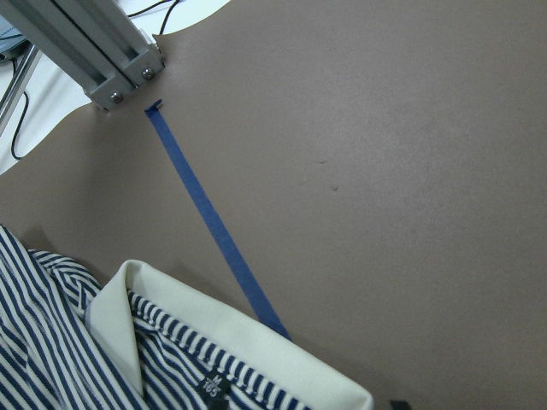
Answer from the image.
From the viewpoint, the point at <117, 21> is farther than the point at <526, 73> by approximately 63 mm.
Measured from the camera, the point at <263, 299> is 222 mm away.
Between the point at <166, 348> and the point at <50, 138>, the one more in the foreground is the point at <166, 348>.
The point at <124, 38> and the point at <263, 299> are 222 mm apart.
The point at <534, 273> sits 182 mm from the camera.
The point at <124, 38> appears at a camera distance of 298 mm.
